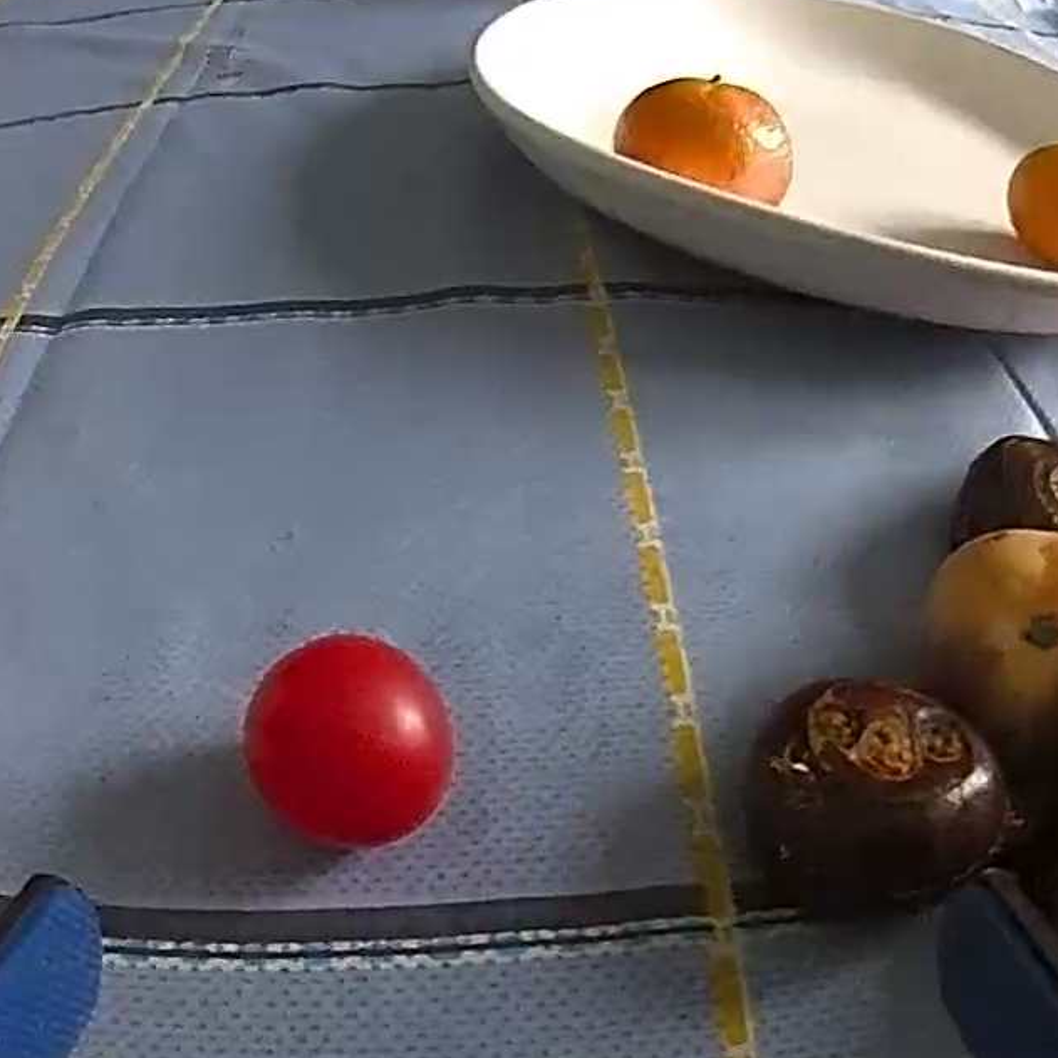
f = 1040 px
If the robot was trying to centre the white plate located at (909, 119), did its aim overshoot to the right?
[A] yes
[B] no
[B]
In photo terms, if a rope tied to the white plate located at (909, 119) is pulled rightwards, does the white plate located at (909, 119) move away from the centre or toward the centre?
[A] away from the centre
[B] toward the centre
[A]
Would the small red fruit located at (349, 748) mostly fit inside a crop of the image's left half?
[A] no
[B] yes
[B]
